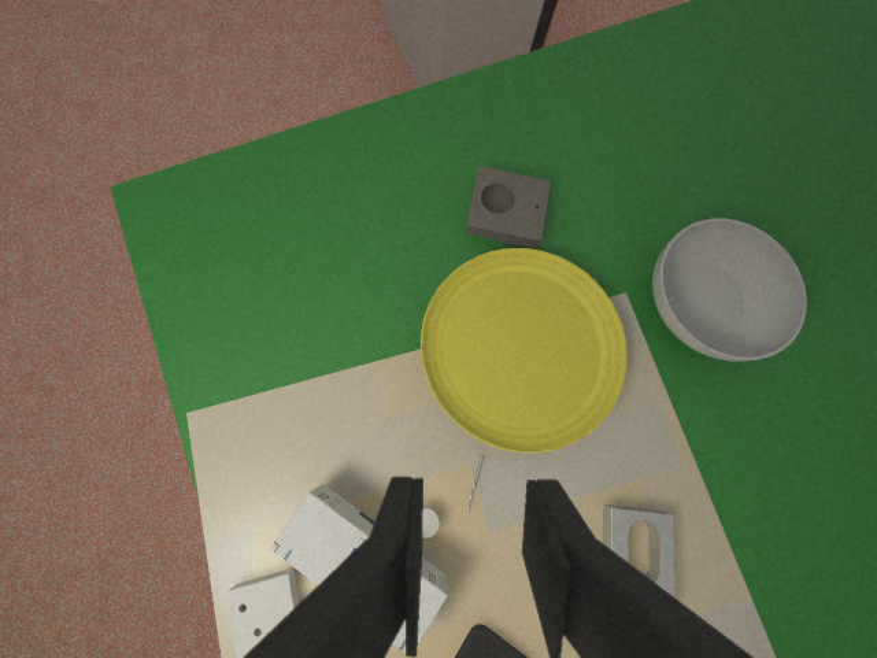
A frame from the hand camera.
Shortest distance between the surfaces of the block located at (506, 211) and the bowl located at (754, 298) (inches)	4
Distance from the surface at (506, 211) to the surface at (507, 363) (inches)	6
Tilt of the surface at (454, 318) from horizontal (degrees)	2
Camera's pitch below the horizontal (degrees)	76
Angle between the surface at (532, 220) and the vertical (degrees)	90
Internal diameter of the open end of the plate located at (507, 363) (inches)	8
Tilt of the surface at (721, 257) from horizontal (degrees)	32
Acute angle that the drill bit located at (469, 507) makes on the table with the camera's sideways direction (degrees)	73
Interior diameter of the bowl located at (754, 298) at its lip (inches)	5
